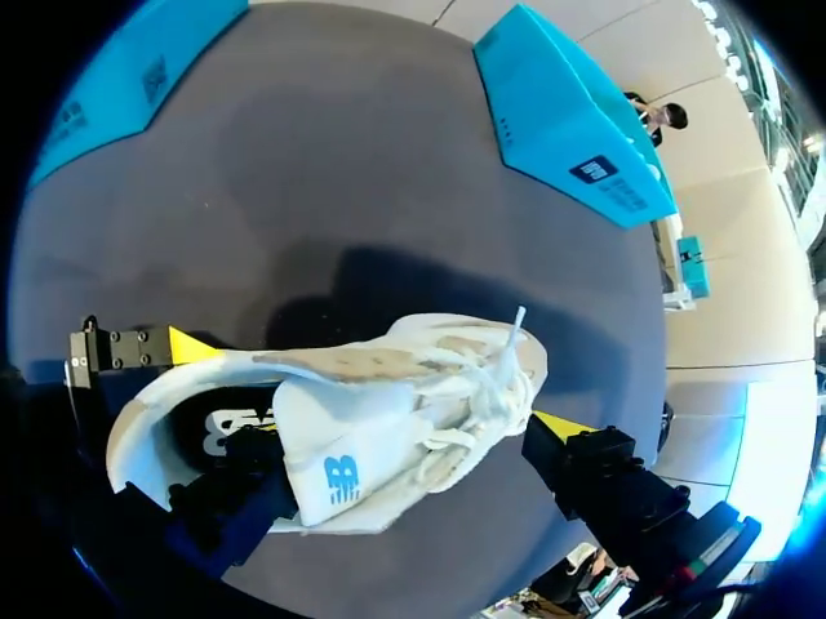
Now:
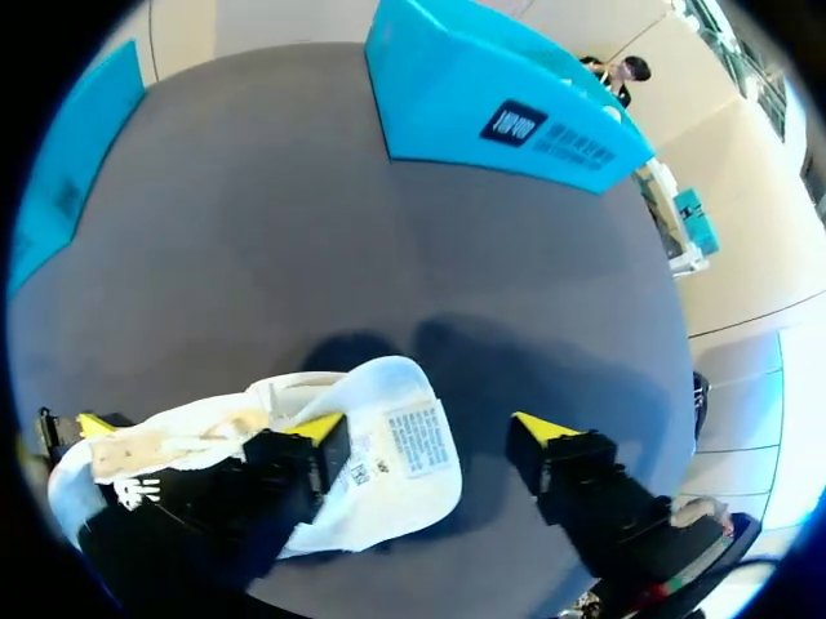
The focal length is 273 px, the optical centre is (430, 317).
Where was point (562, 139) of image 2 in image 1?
[618, 188]
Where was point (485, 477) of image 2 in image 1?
hidden
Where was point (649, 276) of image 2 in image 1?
[647, 307]
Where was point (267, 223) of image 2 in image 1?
[416, 184]
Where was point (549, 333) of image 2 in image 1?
[580, 325]
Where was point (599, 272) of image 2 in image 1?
[614, 291]
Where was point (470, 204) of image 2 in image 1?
[547, 217]
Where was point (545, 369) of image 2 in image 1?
[574, 350]
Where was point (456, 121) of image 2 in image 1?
[560, 156]
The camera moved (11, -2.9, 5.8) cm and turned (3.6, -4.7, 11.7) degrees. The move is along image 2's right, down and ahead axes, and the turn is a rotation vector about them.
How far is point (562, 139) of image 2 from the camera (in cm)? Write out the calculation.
Match in image 1: (618, 188)
Lens distortion: too large to triangulate
Estimated depth ~ 22.8 cm
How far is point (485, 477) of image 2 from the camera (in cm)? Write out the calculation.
Match in image 1: hidden, so can't triangulate
Estimated depth ~ 19.6 cm
